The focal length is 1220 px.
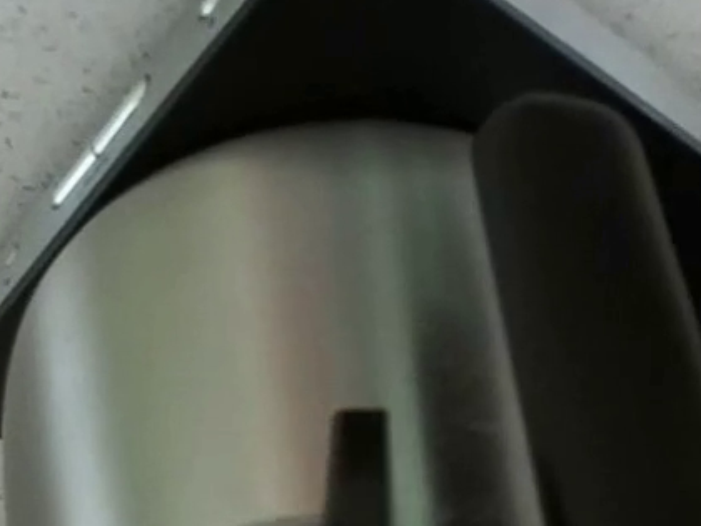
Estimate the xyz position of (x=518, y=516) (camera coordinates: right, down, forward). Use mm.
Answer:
(28, 42, 200)

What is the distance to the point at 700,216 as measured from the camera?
0.283 m

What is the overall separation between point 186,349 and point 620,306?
0.084m

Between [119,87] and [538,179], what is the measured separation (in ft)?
0.400

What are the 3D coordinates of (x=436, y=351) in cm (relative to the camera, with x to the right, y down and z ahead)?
(1.6, 1.6, 22.1)

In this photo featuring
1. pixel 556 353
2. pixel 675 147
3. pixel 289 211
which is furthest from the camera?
pixel 675 147

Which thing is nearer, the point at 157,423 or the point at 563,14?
the point at 157,423

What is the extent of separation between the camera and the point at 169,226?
0.817 feet

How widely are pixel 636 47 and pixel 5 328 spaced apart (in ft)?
0.533

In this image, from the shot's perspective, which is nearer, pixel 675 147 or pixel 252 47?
pixel 252 47

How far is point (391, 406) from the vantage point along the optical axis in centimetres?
21.1

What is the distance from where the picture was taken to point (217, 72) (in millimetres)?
246

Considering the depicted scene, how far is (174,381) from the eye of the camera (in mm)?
226

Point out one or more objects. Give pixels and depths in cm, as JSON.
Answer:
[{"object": "black handle", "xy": [620, 406], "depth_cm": 17.5}]

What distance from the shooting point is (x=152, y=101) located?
0.845ft

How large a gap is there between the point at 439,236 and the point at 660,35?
91 mm

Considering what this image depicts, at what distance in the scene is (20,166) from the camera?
30.3cm

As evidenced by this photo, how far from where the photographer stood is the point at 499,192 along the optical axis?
0.209m
